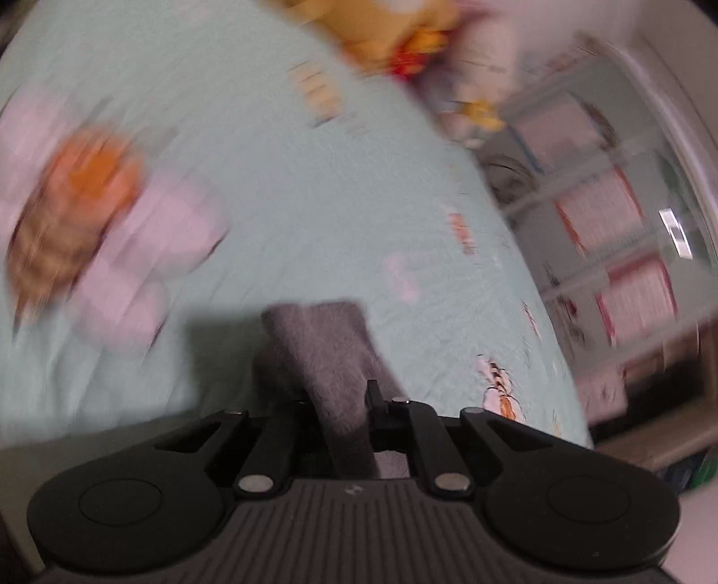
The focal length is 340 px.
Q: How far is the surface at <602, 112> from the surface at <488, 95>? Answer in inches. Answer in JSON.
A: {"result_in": 58.3}
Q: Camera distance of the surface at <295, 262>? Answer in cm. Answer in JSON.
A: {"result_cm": 20.4}
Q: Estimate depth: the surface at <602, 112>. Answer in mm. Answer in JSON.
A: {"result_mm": 1571}
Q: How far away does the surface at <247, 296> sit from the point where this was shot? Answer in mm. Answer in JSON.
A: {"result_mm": 165}
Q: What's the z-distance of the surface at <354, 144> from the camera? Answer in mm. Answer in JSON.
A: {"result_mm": 365}
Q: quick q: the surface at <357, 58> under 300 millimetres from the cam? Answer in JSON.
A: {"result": false}
